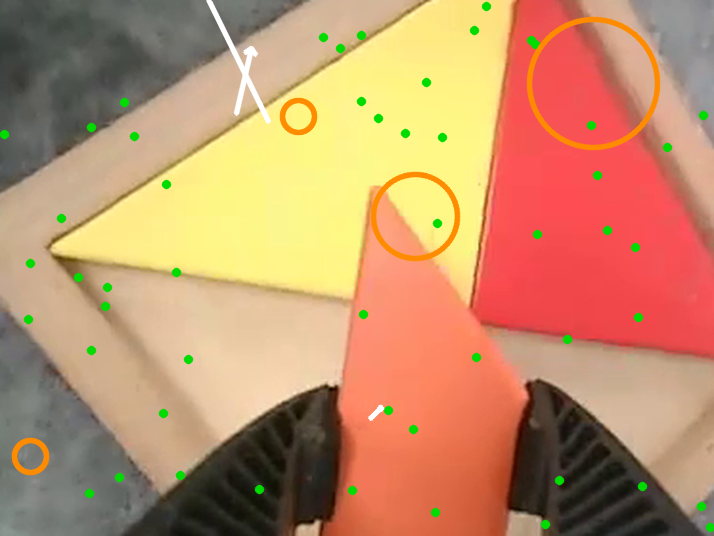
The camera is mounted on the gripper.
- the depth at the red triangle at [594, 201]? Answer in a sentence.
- The image puts the red triangle at [594, 201] at a depth of 6.6 inches.
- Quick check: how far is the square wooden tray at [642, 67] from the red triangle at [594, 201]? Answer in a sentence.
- As the crow flies, the square wooden tray at [642, 67] to the red triangle at [594, 201] is 1.1 inches.
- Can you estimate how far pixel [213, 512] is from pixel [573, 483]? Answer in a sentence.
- The distance separating pixel [573, 483] and pixel [213, 512] is roughly 1.6 inches.
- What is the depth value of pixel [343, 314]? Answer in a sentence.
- The distance between the lens and pixel [343, 314] is 6.1 inches.
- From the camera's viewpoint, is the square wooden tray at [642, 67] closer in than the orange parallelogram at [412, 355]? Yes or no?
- no
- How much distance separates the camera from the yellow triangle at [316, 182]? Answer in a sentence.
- Judging by eye, the yellow triangle at [316, 182] is 6.0 inches from the camera.
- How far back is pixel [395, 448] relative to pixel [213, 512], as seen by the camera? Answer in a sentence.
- How much farther pixel [395, 448] is than pixel [213, 512] from the camera: 0.8 inches.
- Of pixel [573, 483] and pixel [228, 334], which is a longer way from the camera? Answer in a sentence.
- Of pixel [573, 483] and pixel [228, 334], the one with the larger depth is pixel [228, 334].
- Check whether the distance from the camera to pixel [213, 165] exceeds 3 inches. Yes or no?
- yes
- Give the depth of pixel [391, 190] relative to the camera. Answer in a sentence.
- The range from the camera to pixel [391, 190] is 6.1 inches.
